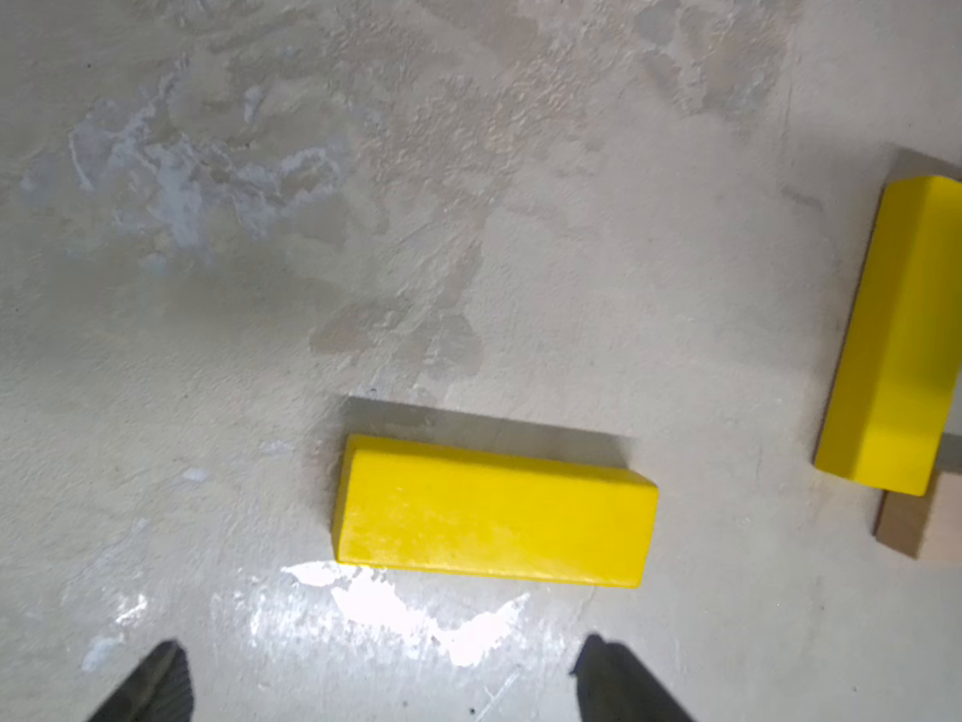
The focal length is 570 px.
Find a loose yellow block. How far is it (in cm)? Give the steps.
Position in the image: (495, 512)
Opposite edges: (336, 497), (652, 538)
Size in the image = sqrt((652 - 336)**2 + (538 - 497)**2) = 319 px
True size ~ 9.2 cm
Distance = focal length * true size / size in the image = 570 * 9.2 / 319 = 16.4 cm
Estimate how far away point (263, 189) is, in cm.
15.2
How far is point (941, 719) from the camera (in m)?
0.218
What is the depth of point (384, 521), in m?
0.152
